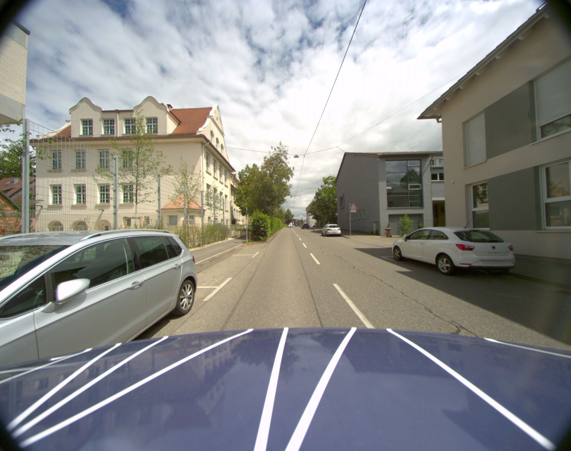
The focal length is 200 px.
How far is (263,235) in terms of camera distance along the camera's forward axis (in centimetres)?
1805

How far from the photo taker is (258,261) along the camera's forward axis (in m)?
9.71

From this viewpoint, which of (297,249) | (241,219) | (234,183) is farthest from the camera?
(241,219)

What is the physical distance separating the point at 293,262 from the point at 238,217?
45.7 meters

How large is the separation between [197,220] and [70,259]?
2102cm

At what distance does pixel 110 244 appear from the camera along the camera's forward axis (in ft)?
8.42

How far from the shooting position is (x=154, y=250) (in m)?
3.25

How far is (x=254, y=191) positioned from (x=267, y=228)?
5.94m

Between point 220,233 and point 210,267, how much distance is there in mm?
9203

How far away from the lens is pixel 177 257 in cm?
376

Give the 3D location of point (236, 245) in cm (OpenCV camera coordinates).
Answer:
(-415, 146, 1643)

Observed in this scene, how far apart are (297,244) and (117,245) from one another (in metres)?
14.8

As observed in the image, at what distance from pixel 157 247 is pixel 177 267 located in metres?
0.54

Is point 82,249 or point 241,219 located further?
point 241,219

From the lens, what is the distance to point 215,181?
27.2 m

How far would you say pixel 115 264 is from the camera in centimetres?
247

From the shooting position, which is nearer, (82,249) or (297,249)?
(82,249)

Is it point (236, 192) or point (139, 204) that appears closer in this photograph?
point (139, 204)

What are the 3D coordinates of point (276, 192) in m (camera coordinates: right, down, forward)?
(-1.08, -3.64, 20.91)

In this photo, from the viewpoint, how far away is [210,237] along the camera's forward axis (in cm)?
1534

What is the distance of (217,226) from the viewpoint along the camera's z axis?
1730cm

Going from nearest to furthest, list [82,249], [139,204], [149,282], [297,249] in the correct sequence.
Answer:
[82,249] → [149,282] → [139,204] → [297,249]

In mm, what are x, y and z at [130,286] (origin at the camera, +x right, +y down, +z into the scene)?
(-2023, 765, 2598)
